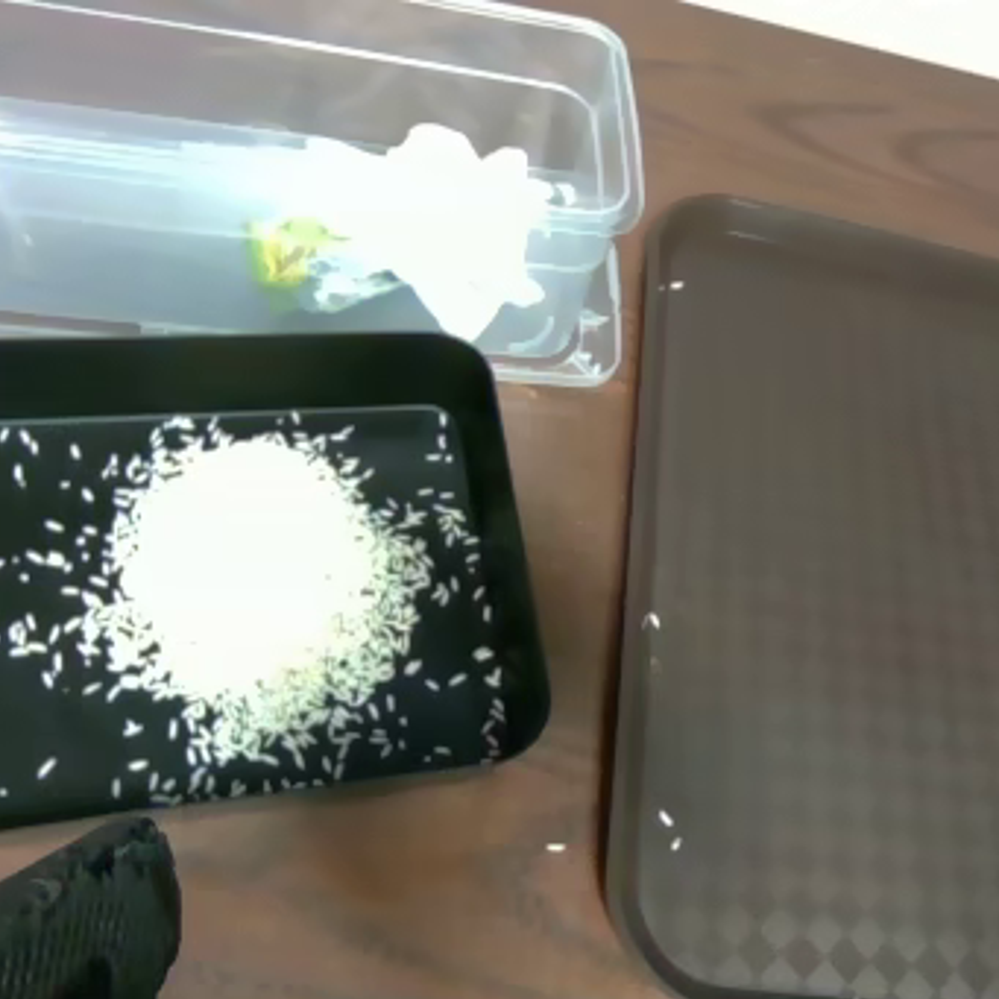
How far is the black tray at (933,654) displaced sideways from the gripper fingers in cm? Digits only. Positive means right. Answer: 14.6
How much further along its pointing direction must the tool tip go to reach the level of the black tray at (933,654) in cm? Digits only. Answer: 28.6
